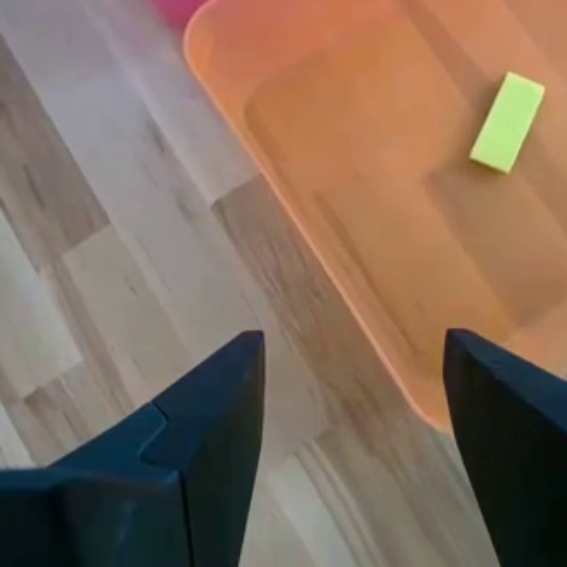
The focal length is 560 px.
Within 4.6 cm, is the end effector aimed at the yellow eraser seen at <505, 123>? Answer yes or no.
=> no
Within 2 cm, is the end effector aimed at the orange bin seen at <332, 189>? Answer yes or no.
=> yes
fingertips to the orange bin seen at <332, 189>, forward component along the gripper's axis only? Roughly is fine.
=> 7 in
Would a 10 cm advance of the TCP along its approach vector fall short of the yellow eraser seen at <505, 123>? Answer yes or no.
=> yes
